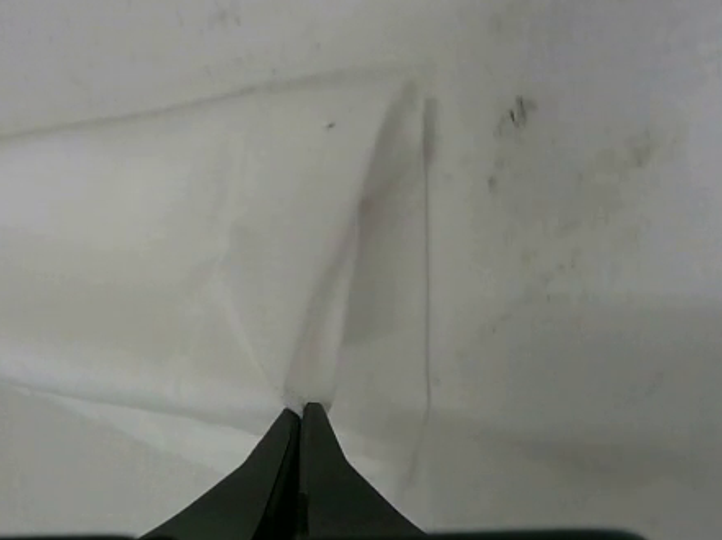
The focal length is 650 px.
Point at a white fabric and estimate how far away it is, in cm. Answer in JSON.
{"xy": [146, 269], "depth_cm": 25.0}
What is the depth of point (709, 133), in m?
0.142
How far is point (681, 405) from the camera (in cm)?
15.3
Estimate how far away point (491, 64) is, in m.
0.169
